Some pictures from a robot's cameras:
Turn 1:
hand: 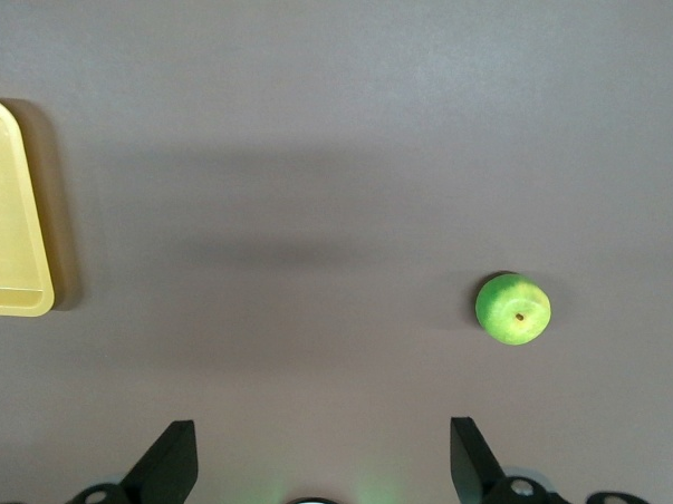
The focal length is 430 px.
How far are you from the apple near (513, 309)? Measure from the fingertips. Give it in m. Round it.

0.37m from the fingertips.

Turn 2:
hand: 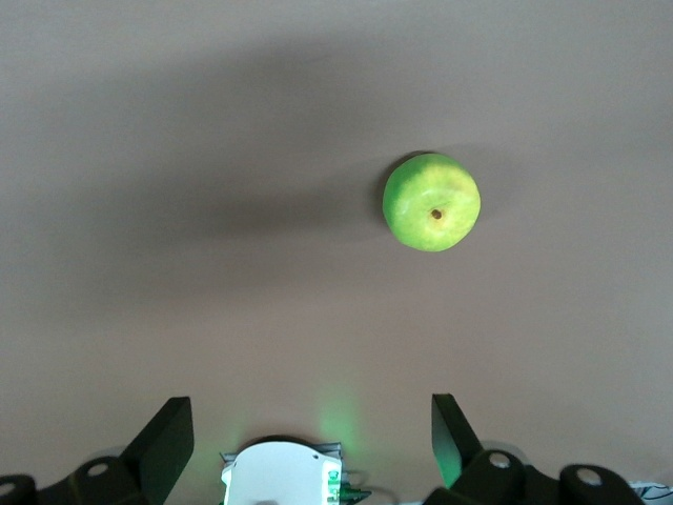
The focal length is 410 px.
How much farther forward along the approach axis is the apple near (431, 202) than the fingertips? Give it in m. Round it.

That'd be 0.17m.

